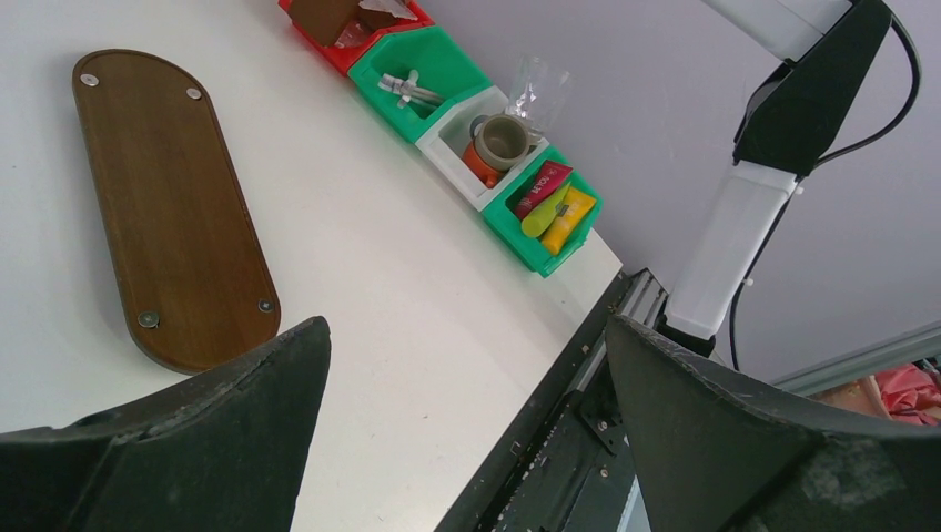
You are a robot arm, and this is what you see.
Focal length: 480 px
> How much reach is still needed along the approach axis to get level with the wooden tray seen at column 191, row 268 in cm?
14.3 centimetres
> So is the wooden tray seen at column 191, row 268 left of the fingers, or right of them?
left
